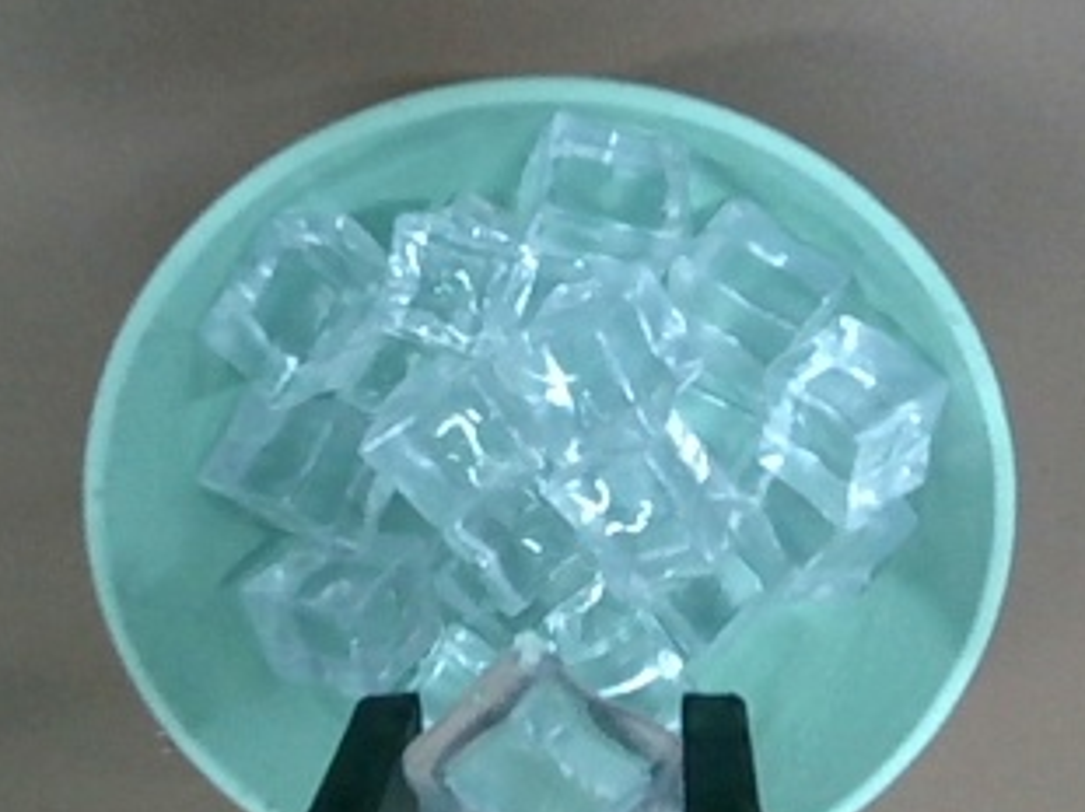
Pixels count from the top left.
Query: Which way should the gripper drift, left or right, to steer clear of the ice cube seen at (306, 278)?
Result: right
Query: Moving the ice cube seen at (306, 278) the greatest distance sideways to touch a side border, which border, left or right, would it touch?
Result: right
